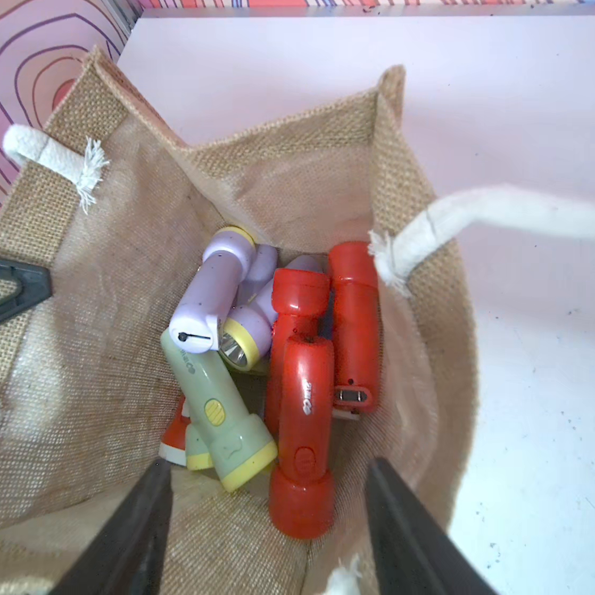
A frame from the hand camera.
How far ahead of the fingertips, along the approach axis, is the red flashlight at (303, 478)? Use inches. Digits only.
3.7
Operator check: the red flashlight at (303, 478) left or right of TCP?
right
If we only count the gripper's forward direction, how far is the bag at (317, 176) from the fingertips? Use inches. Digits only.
5.5
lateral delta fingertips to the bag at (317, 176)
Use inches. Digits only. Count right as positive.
+1.0
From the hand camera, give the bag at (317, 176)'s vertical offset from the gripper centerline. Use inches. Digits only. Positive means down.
-1.7
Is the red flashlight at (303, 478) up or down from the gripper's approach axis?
down
